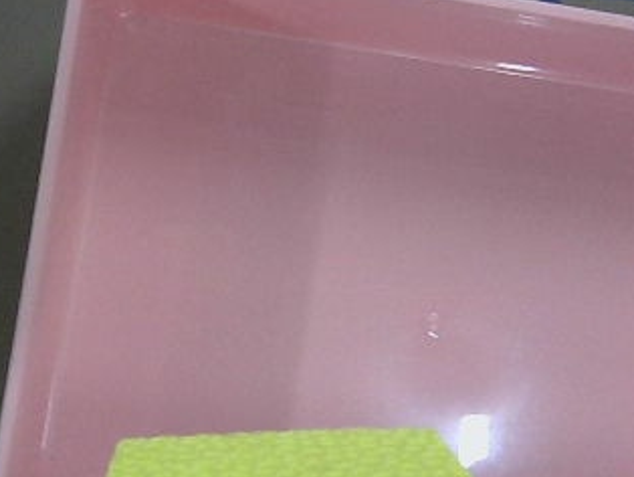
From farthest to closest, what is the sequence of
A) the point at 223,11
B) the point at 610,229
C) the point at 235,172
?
the point at 610,229 > the point at 235,172 > the point at 223,11

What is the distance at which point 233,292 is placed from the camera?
0.385 metres

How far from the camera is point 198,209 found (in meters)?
0.378

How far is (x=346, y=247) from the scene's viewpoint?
1.284ft

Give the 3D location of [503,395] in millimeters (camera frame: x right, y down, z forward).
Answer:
(78, 65, 411)

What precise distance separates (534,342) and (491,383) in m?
0.025

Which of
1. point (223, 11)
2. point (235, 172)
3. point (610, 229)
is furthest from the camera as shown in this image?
point (610, 229)

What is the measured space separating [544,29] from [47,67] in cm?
18.9

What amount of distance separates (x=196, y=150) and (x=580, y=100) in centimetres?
16.3

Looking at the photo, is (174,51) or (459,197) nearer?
(174,51)

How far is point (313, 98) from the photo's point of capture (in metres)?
0.382

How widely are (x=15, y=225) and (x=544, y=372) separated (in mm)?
229

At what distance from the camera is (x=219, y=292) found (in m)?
0.384

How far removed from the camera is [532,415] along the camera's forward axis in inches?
16.30

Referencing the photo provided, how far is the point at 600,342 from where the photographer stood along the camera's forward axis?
1.367 feet

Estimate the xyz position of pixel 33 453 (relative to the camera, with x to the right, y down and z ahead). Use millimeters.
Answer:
(-113, 85, 372)

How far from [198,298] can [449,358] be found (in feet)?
0.355

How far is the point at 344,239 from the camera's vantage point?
391 millimetres

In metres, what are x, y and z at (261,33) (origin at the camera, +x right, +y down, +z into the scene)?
(-0.022, -0.083, 0.375)

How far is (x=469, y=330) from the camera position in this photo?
405 millimetres

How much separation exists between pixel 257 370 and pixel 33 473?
98 millimetres

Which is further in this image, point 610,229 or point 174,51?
point 610,229

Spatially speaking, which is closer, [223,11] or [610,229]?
[223,11]
